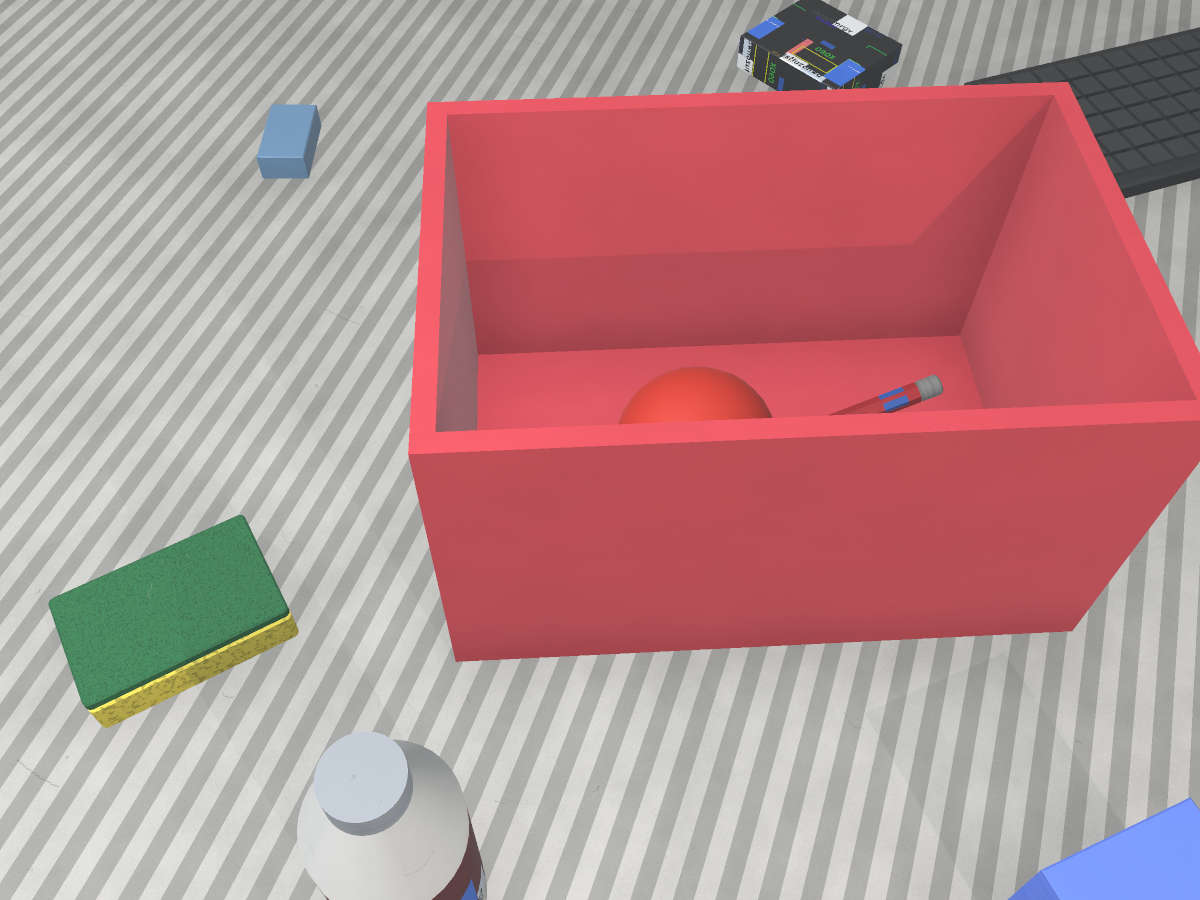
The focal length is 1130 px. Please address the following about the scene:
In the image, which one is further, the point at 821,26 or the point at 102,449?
the point at 821,26

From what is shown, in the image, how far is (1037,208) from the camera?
54.6 cm

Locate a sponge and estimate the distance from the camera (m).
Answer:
[170, 621], 0.520 m

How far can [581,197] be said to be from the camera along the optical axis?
0.56 m

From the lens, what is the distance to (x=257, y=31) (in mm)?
837

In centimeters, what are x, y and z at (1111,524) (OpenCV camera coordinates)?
(21.3, 3.1, 46.9)

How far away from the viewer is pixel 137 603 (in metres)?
0.53

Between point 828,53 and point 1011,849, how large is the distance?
1.754 ft

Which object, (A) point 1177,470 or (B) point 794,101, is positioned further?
(B) point 794,101

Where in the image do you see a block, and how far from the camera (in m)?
(289, 141), 0.735 m

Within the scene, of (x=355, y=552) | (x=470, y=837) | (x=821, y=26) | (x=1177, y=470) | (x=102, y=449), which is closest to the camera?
(x=470, y=837)

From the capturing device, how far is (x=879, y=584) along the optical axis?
50.0 cm

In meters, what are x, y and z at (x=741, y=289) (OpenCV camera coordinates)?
(0.078, -0.088, 0.617)

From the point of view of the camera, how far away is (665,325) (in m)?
0.64

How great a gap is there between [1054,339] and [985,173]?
0.09 meters

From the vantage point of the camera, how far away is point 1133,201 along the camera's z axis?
2.400 feet

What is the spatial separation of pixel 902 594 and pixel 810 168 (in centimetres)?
21.0

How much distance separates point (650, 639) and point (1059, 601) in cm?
19.1

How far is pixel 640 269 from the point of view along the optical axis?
60.0cm
